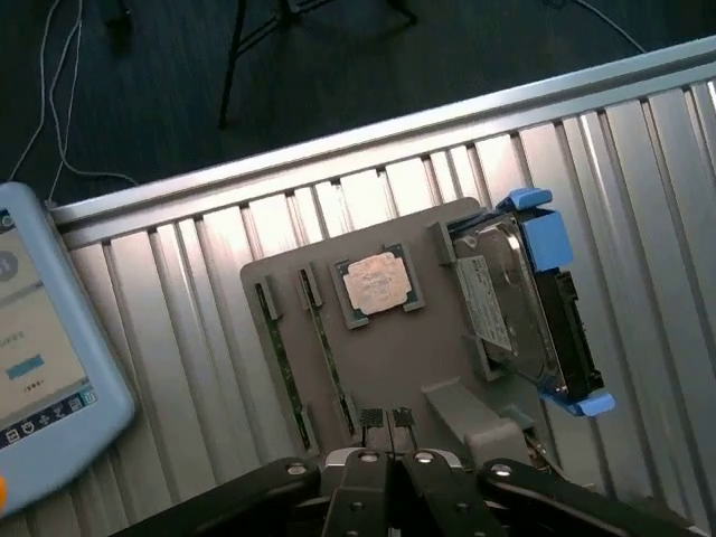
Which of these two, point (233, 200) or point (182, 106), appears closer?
point (233, 200)

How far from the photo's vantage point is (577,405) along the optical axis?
216 millimetres

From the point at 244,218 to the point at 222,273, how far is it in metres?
0.051

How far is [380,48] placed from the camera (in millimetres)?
1218

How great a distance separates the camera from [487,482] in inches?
3.70

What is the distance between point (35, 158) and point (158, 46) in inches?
18.12

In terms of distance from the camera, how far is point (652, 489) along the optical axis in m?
0.377

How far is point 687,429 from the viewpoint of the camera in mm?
378

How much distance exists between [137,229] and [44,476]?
0.199 metres

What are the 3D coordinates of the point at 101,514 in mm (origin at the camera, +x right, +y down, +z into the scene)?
(-214, 201, 365)

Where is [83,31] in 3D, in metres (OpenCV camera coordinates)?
(-0.767, -0.680, 1.221)

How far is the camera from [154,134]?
1202 mm

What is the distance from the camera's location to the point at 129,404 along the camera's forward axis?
0.334 m

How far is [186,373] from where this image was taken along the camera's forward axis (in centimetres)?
36.9

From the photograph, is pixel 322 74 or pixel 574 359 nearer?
pixel 574 359

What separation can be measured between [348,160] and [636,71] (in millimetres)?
264

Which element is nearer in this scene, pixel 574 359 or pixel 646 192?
pixel 574 359

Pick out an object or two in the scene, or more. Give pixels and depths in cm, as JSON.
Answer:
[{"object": "hard drive", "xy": [520, 303], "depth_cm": 23.7}, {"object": "tablet", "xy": [34, 358], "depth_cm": 33.4}, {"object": "silver processor chip", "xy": [377, 281], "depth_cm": 35.2}]
